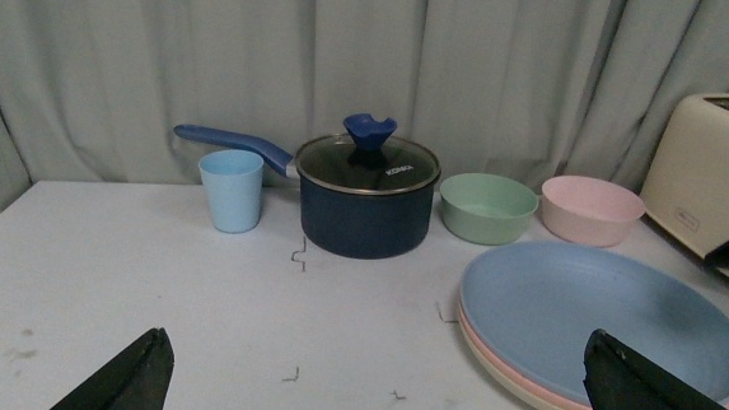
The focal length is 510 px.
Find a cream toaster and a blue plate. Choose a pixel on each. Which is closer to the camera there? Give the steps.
Cream toaster: pixel (685, 192), depth ≈ 60.3 cm
Blue plate: pixel (534, 298), depth ≈ 51.0 cm
Compare the depths: 51.0 < 60.3
Closer: blue plate
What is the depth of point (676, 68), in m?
0.609
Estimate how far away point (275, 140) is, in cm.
67.1
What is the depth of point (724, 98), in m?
0.618
